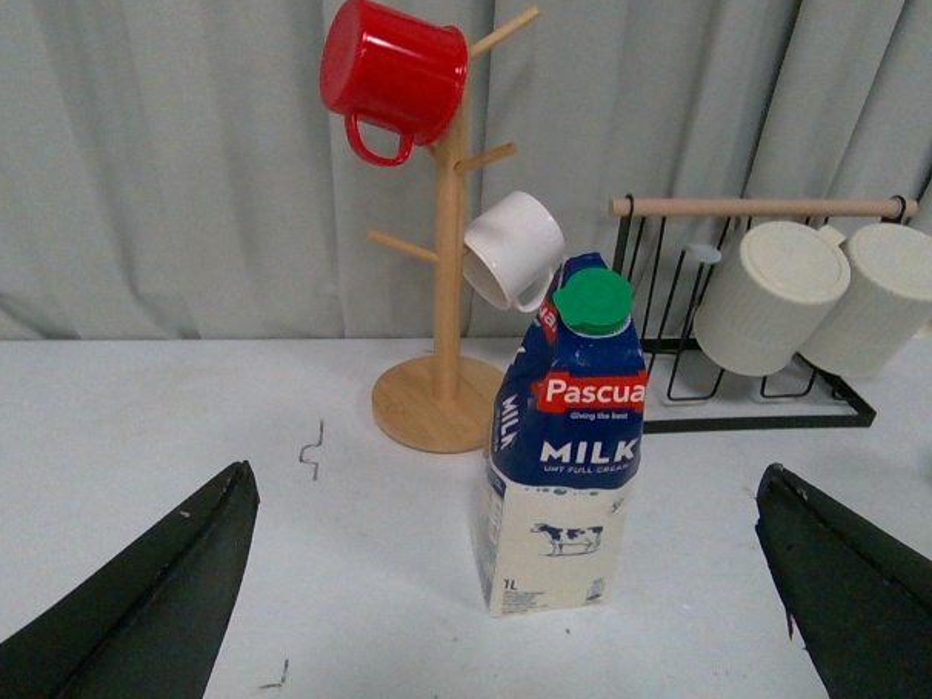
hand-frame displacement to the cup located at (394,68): left: 34 mm / up: 29 mm / forward: 297 mm
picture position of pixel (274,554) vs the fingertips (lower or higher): lower
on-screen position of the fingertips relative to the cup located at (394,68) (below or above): below
